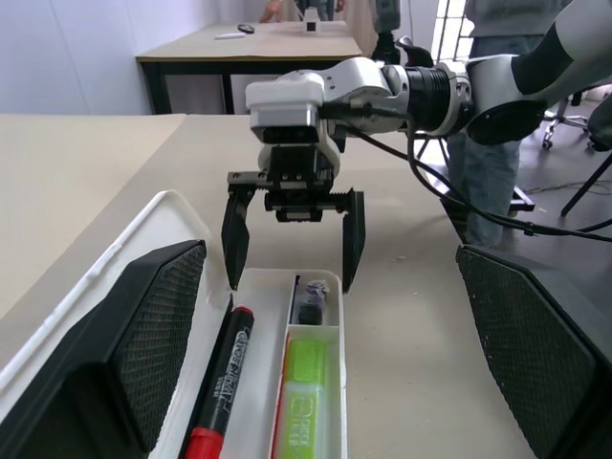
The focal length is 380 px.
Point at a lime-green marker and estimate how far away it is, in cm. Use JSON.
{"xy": [302, 404], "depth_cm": 22.0}
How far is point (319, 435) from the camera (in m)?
0.21
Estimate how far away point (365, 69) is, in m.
0.29
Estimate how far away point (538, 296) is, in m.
0.07
